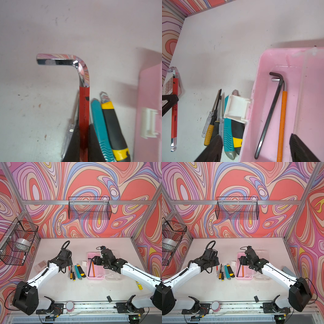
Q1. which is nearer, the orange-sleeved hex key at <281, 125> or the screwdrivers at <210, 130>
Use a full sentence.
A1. Of the two, the orange-sleeved hex key at <281, 125> and the screwdrivers at <210, 130>, the one nearest the camera is the orange-sleeved hex key.

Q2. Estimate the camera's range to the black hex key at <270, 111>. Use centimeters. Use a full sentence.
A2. The distance from the camera to the black hex key at <270, 111> is 24.8 centimetres.

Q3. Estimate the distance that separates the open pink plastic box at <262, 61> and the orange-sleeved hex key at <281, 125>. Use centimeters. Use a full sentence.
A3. Taking depth into account, the open pink plastic box at <262, 61> and the orange-sleeved hex key at <281, 125> are 14.5 centimetres apart.

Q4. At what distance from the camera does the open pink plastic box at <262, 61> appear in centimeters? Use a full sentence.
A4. The range from the camera to the open pink plastic box at <262, 61> is 23.0 centimetres.

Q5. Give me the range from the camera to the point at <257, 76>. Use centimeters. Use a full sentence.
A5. From where the picture was taken, the point at <257, 76> is about 22.1 centimetres away.

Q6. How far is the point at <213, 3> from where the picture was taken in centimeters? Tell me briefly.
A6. The depth of the point at <213, 3> is 54.6 centimetres.

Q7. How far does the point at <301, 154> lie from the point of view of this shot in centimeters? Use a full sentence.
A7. The camera sees the point at <301, 154> at a depth of 6.7 centimetres.

